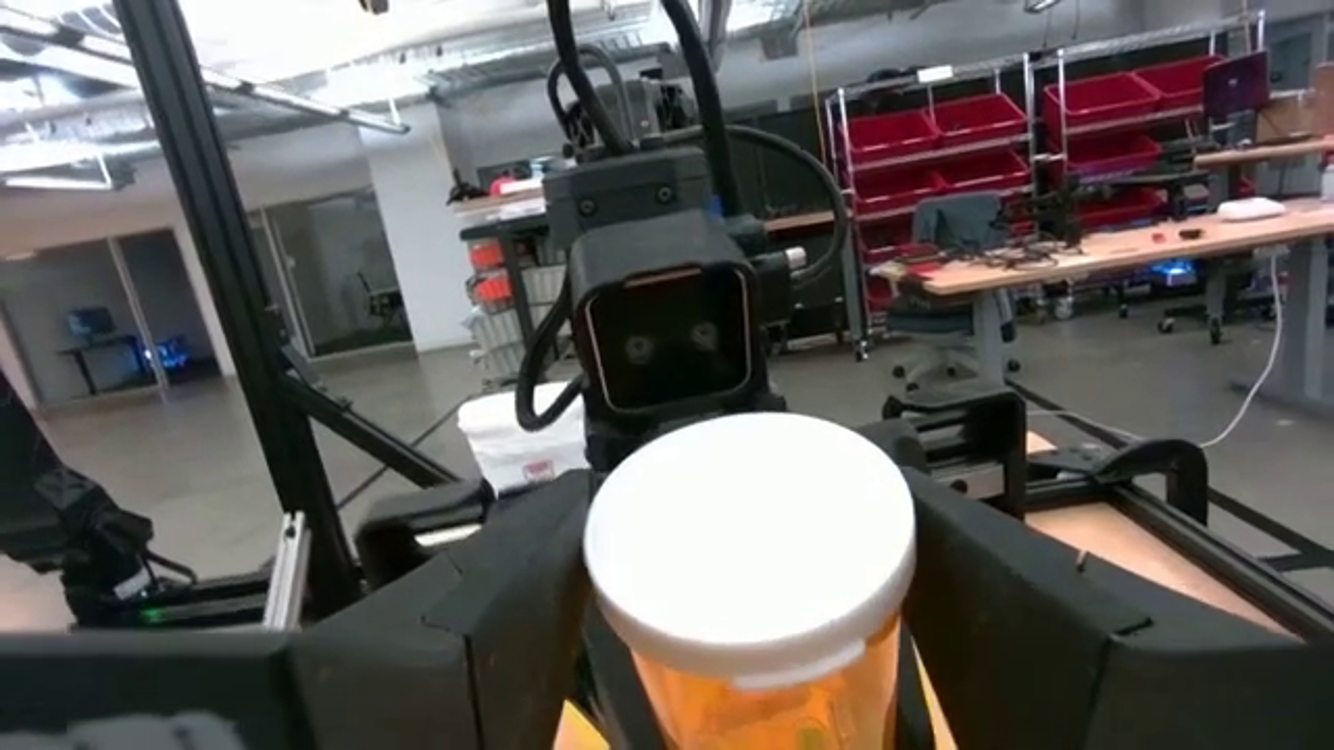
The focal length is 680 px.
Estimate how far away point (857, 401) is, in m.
3.361
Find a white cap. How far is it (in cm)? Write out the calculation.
Position in the image: (747, 534)
Endpoints: (584, 551), (913, 551)
Span in the image = 913 - 584 = 329 px
True span: about 4.2 cm
Distance = focal length * true span / span in the image = 680 * 4.2 / 329 = 8.7 cm
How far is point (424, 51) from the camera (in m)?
4.925
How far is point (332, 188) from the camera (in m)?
5.097
